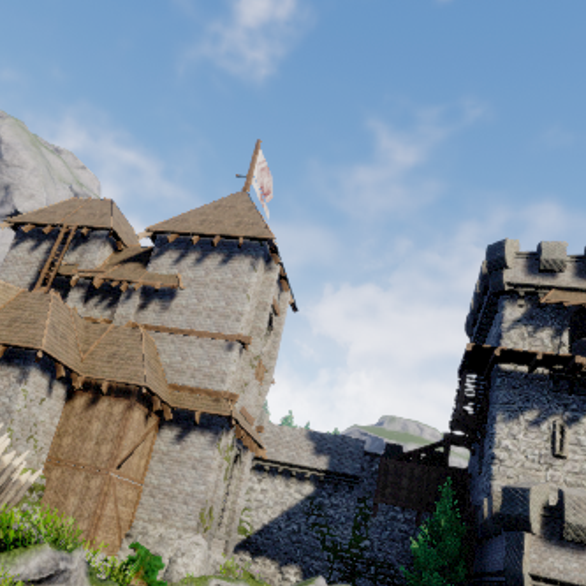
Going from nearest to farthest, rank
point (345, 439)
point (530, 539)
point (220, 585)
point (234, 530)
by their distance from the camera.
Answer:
point (220, 585) → point (530, 539) → point (234, 530) → point (345, 439)

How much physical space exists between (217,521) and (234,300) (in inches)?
407

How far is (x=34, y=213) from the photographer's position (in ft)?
105

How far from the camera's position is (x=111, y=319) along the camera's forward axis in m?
27.7

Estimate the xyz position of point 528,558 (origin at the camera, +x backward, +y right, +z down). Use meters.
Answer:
(-22.88, 9.39, 10.79)

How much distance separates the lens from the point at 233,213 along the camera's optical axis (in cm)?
3080

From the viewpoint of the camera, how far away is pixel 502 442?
30719mm

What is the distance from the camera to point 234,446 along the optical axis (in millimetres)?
26187

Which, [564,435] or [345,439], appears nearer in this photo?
[564,435]

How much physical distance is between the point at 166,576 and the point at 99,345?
10.1 m

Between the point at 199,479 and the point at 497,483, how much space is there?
1606cm

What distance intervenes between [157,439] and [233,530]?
6.29 metres

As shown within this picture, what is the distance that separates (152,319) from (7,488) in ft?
48.7

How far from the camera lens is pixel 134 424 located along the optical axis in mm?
22360

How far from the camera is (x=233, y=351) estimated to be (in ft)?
85.1

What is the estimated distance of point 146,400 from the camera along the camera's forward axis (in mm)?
23282

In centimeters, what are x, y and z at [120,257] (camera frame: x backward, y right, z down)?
(-3029, -955, -185)

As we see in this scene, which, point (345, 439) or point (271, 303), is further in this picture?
point (345, 439)

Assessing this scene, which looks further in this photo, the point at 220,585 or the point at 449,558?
the point at 449,558

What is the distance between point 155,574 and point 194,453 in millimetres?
5462

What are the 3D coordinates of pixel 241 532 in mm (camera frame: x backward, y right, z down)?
(-37599, -3654, 16660)

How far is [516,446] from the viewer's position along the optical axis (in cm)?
3054

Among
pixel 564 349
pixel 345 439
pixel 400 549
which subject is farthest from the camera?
pixel 345 439
